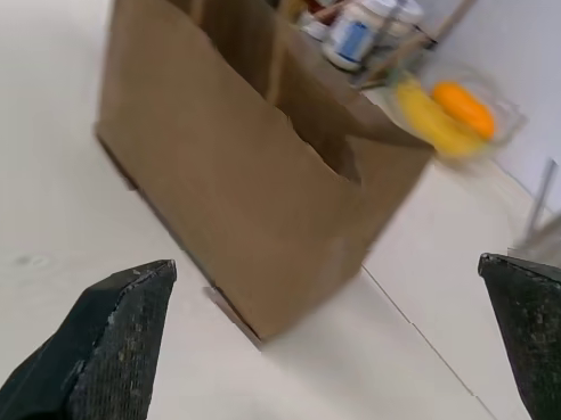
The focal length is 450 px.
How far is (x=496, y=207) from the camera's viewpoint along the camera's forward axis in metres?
0.571

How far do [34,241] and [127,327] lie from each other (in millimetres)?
221

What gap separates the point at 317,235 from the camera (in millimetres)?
225

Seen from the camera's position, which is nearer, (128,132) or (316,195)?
(316,195)

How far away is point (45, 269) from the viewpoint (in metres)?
0.254

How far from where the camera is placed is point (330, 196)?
0.695 ft

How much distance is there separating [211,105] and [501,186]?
1.668ft

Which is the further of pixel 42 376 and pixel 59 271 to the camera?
pixel 59 271

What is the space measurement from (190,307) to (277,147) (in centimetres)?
12.2

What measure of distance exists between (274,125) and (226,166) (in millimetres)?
43

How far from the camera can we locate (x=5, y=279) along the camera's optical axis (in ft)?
0.786

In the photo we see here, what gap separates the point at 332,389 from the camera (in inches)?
11.21

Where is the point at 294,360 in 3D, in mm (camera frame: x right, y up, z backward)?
(9, -98, -288)

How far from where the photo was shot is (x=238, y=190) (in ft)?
0.817

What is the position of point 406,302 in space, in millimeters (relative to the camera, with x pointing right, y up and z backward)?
(107, -78, -378)

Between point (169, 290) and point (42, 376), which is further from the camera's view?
point (169, 290)

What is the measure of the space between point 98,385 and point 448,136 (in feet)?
1.812

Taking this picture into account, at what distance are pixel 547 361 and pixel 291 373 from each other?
22.2 centimetres

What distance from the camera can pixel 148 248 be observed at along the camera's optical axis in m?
0.295

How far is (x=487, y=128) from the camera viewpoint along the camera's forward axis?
1.945ft

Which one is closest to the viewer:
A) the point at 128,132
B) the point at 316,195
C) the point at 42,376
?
the point at 42,376

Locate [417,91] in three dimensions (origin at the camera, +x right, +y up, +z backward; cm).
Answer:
(17.3, 14.9, -57.5)

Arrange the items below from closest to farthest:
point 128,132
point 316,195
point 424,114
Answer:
1. point 316,195
2. point 128,132
3. point 424,114
